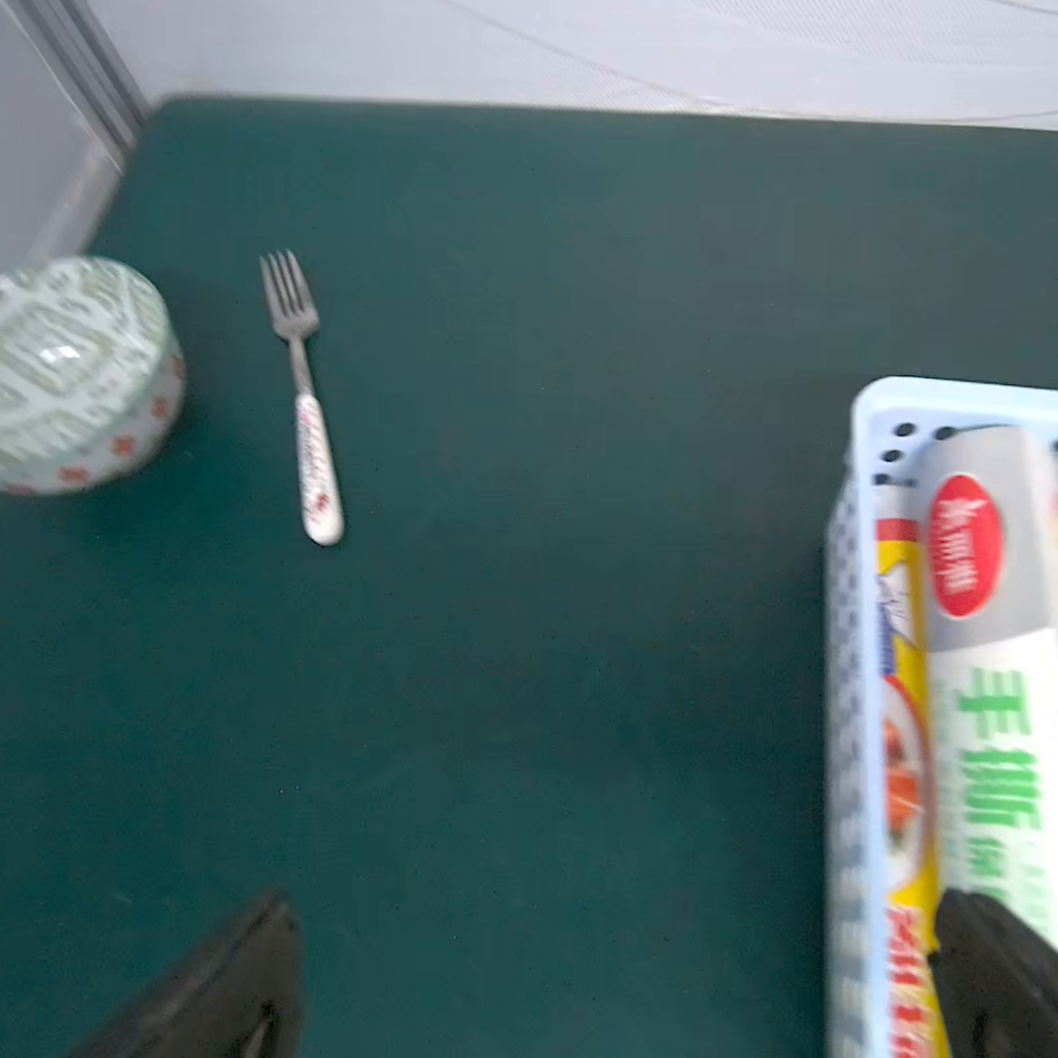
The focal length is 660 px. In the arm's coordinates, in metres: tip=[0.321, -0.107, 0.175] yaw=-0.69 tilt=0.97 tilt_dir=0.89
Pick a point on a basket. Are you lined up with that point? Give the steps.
Basket: at (923, 408)
Where the gripper would land if lowered vertically: (641, 946)
Offset right in the image ≈ 0.107 m
Offset up in the image ≈ 0.161 m
Image right, in the arm's axes = (cos(yaw), sin(yaw)) = (cos(-0.69), sin(-0.69)) = (0.771, -0.637)
Image up, in the arm's axes = (-sin(yaw), cos(yaw)) = (0.637, 0.771)
Move = offset right × image right + offset up × image up = 0.107 × (0.771, -0.637) + 0.161 × (0.637, 0.771) = (0.185, 0.056) m
Goal = tip + move = (0.321, -0.107) + (0.185, 0.056) = (0.506, -0.051) m
Distance to move = √(0.185² + 0.056²) = 0.193 m
Lined up (within 0.02 m)? 0.193 ≥ 0.02, so no
